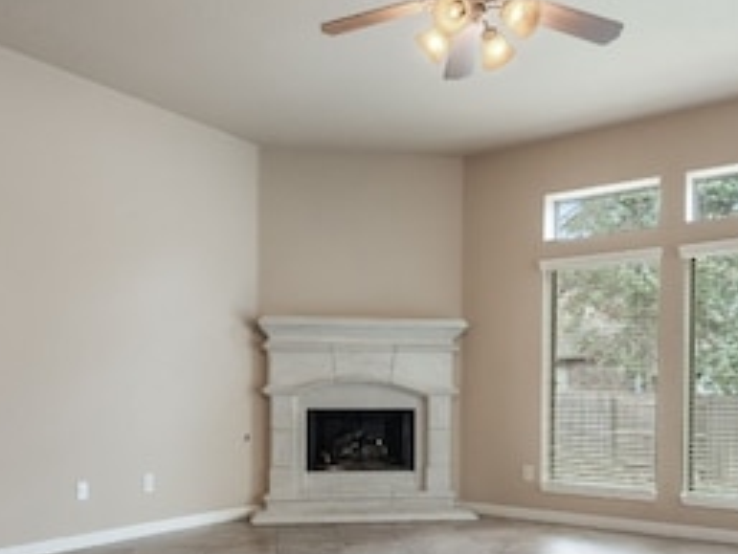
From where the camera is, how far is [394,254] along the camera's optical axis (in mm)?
7084

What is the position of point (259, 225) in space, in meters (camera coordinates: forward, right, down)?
(7.01, -0.99, -0.40)

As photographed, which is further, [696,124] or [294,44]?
[696,124]

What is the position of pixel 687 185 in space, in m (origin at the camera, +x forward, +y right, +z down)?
(6.08, 2.50, -0.66)

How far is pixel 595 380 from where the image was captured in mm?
6333

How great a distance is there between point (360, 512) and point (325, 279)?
7.02ft

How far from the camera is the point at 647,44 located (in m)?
4.98

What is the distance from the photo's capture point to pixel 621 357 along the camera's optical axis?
6231mm

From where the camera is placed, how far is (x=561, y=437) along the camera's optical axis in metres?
6.40

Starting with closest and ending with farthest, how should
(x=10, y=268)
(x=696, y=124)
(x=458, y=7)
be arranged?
(x=458, y=7)
(x=10, y=268)
(x=696, y=124)

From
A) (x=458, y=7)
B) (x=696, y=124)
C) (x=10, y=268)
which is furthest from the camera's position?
(x=696, y=124)

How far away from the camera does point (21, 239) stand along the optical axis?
505 centimetres

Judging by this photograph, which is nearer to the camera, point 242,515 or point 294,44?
point 294,44

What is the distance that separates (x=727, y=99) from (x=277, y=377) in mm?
4194

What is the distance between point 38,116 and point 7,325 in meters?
1.43

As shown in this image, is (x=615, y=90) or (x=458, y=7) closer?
(x=458, y=7)

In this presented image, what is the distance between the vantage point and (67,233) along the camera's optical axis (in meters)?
5.36

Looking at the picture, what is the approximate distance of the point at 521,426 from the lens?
6.56 metres

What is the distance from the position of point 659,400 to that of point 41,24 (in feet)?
16.7

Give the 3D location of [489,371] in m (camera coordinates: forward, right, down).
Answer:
(6.82, 1.11, 0.92)

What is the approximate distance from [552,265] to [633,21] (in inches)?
94.2

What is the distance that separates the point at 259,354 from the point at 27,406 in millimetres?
2244

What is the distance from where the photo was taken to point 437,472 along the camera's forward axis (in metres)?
6.65
